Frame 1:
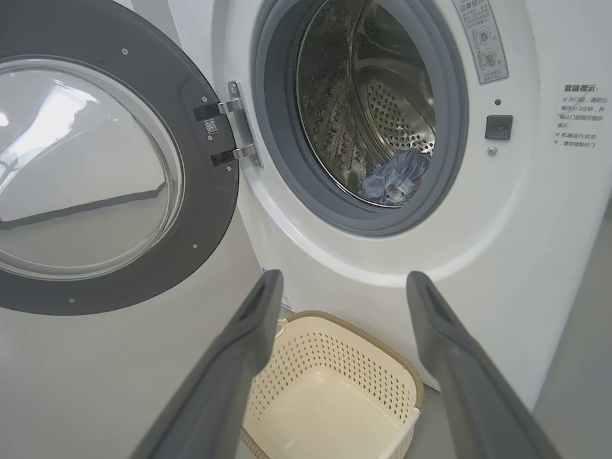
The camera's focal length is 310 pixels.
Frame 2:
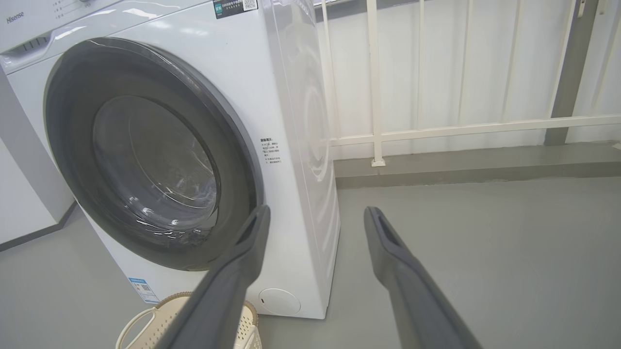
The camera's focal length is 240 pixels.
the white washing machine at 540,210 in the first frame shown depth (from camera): 27 centimeters.
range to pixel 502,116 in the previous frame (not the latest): 28 centimeters.
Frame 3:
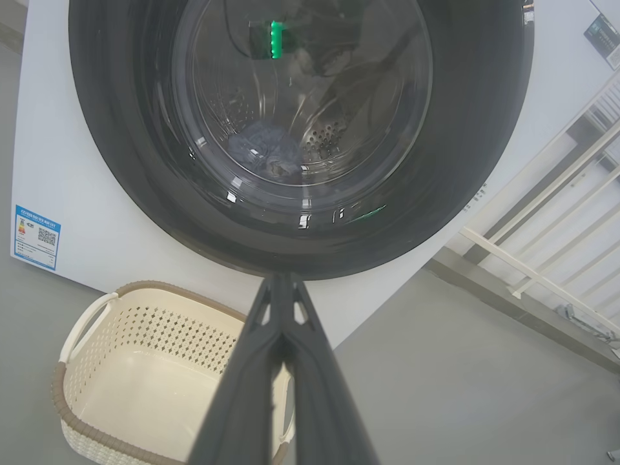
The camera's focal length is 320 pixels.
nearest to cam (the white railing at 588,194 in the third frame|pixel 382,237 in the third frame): Pixel 382,237 in the third frame.
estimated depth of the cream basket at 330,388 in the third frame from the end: 60 centimeters.
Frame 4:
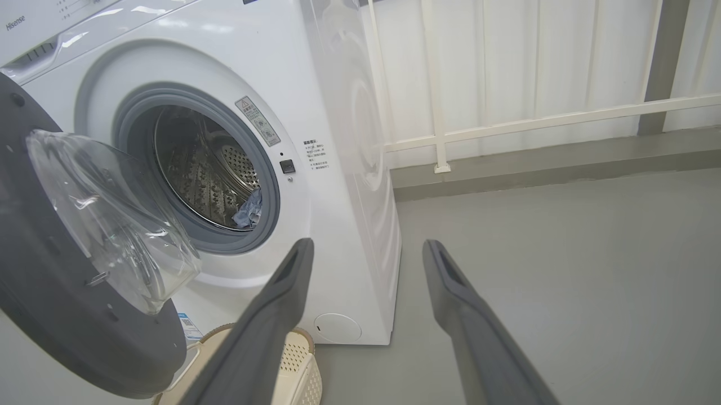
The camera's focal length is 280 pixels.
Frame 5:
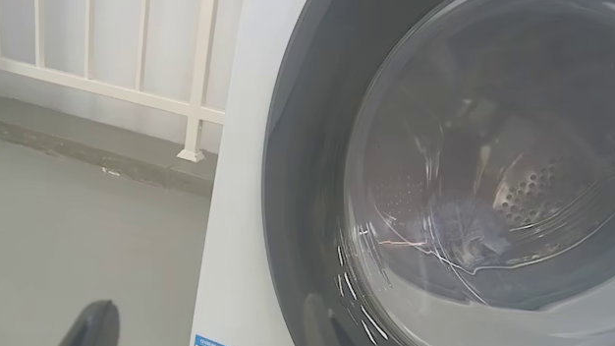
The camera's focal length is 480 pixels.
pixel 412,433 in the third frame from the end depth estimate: 71 centimeters.
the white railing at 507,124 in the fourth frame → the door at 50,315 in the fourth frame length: 144 centimeters.
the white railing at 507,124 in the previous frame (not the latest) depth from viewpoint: 121 centimeters.
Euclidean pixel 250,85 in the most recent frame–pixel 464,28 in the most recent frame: 21 centimeters.
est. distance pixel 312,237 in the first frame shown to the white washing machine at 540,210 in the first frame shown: 37 centimeters.
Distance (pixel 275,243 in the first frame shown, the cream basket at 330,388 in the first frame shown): 31 centimeters.
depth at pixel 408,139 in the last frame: 54 centimeters.
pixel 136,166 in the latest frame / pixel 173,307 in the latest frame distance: 68 centimeters.
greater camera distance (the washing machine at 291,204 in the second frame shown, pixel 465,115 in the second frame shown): Pixel 465,115 in the second frame shown.
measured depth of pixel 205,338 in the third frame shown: 52 centimeters.
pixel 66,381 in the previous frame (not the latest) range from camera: 78 centimeters.
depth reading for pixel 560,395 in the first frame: 47 centimeters.
